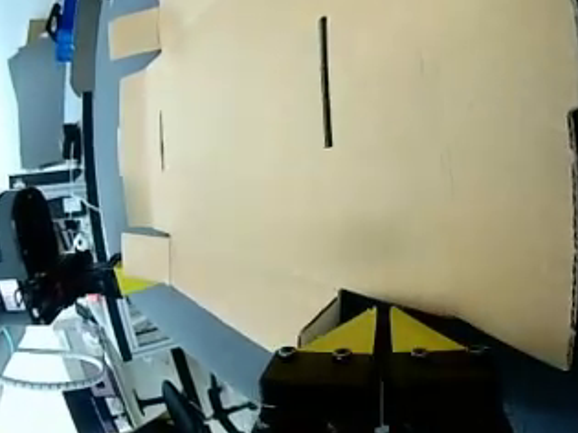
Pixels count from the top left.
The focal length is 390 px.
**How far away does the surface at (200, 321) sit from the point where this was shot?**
10.6 inches

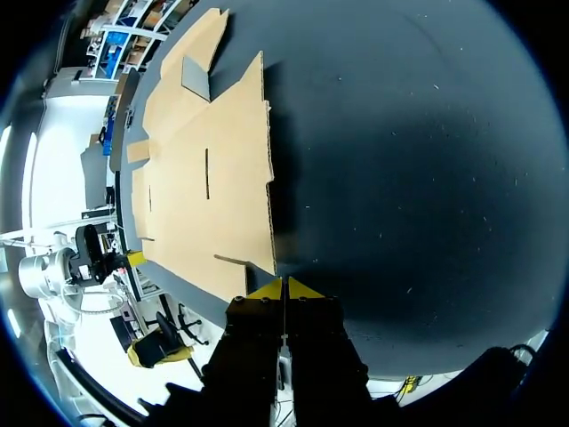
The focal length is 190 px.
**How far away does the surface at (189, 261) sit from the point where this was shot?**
7.2 inches

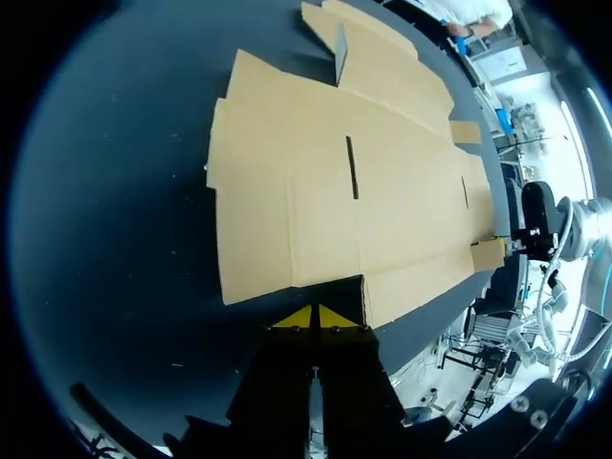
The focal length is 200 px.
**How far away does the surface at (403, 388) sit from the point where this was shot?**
51.0 inches

